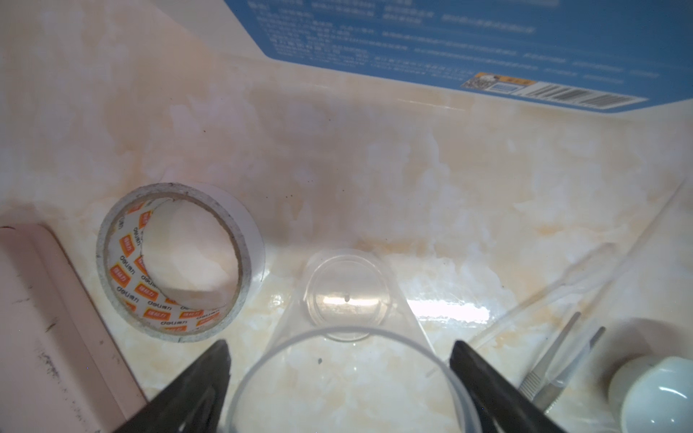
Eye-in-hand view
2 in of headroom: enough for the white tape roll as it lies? yes
